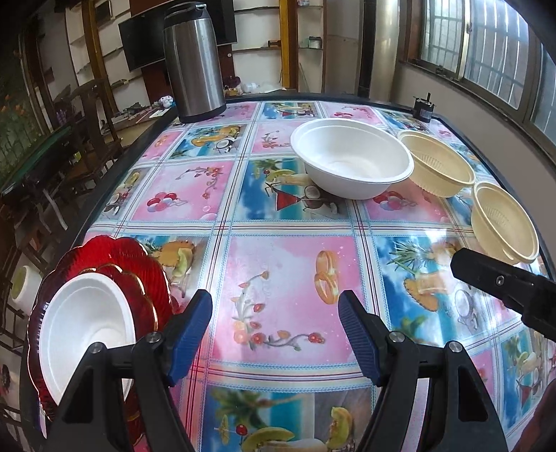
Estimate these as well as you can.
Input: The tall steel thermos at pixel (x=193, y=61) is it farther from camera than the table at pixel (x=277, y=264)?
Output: yes
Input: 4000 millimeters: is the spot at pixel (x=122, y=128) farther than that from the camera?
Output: no
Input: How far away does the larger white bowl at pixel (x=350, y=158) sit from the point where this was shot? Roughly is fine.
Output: 298 millimeters
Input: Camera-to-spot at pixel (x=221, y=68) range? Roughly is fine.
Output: 1790 millimeters
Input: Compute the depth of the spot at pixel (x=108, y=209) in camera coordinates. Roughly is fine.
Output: 259 millimeters
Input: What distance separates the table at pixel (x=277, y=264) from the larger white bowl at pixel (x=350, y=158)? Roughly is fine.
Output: 197 millimeters
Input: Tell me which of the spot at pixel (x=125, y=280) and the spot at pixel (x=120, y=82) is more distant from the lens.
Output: the spot at pixel (x=120, y=82)
